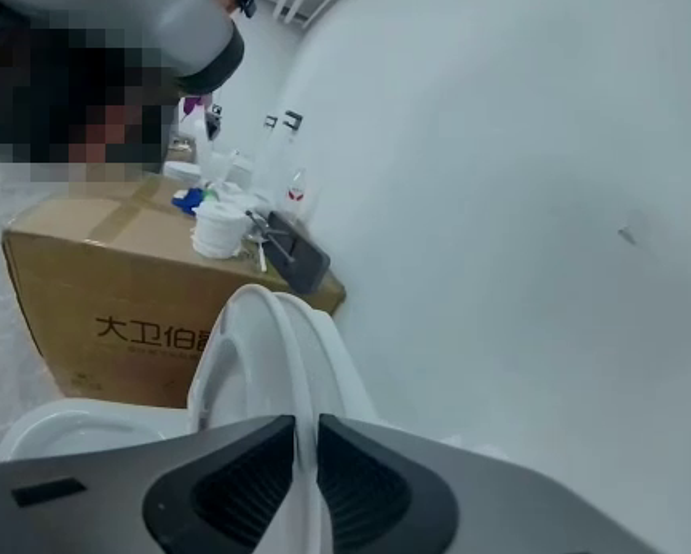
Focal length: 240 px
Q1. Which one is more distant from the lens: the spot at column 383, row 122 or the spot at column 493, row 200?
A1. spot at column 383, row 122

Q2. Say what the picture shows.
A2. A gripper's two jaws are at the edge of a raised white toilet seat, with a cardboard box and a pale wall beyond it.

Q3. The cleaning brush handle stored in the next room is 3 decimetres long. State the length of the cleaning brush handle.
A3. The cleaning brush handle is 3 decimetres long.

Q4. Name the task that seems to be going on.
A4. The gripper seems to be raising or lowering a toilet seat.

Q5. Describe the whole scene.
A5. A gripper with dark pads reaches in from the bottom of the view to a white toilet with its seat raised. Behind it is a large brown cardboard box printed with Chinese characters, with white containers and other items on and around its top. A plain pale wall fills the right side, and a pixelated area covers part of the upper left.

